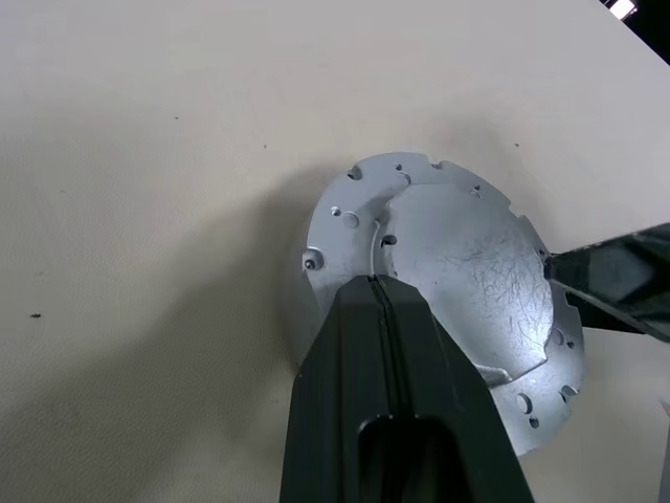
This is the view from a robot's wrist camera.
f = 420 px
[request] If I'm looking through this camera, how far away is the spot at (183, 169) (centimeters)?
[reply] Depth: 13.2 cm.
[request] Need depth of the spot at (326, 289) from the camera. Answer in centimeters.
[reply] 10.5 cm, roughly.
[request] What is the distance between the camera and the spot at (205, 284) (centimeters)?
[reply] Estimated at 11.9 cm.
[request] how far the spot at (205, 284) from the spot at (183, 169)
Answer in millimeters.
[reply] Roughly 40 mm in a straight line.
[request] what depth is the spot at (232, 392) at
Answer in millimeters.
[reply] Roughly 109 mm.
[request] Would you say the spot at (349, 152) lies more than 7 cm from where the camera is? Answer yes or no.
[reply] yes
